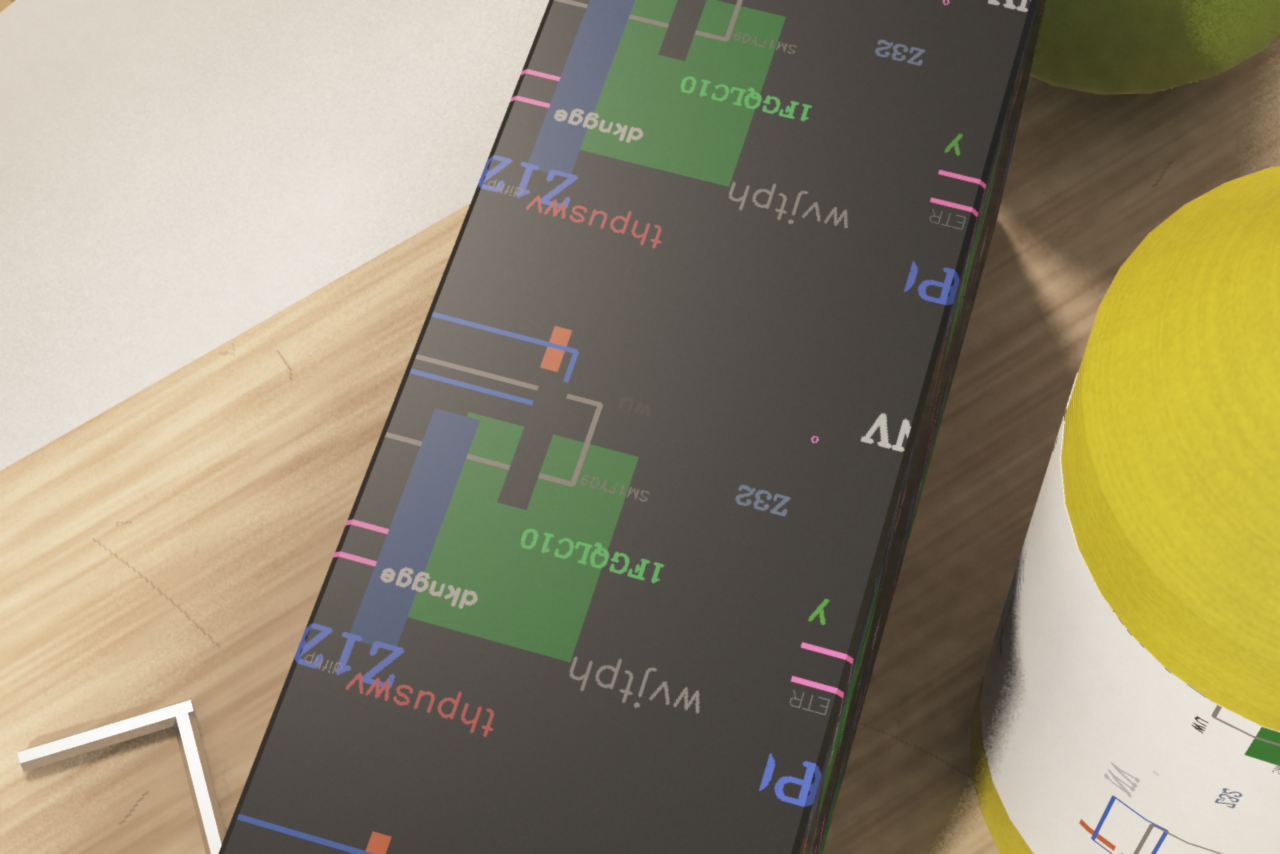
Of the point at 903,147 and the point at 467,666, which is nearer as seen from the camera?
the point at 467,666

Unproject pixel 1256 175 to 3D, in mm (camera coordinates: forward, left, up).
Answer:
(280, -70, 28)

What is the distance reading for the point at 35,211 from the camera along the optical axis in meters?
0.42

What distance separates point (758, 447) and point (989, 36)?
65 mm

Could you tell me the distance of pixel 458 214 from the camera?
416 millimetres

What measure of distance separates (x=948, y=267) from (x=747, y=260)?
0.079ft

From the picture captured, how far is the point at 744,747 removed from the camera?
271 mm

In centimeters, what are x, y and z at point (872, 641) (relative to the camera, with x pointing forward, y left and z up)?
(33.3, -3.1, -2.9)

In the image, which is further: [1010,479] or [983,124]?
[1010,479]

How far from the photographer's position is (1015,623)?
12.73 inches

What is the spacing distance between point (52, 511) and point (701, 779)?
160mm

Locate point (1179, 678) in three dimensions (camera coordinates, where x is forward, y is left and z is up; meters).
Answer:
(0.274, -0.060, -0.028)

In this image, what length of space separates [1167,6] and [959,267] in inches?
4.00

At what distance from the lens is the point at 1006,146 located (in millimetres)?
352

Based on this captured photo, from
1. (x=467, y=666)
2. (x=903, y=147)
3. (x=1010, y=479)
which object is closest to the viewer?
(x=467, y=666)

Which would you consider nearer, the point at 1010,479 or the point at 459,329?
the point at 459,329

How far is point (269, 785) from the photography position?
269mm

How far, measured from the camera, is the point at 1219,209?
10.67 inches

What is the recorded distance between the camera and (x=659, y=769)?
270mm

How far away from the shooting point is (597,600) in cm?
27.9

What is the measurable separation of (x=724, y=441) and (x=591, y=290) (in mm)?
26

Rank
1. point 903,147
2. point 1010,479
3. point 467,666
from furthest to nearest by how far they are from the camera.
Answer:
point 1010,479, point 903,147, point 467,666

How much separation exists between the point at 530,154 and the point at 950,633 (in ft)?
0.38
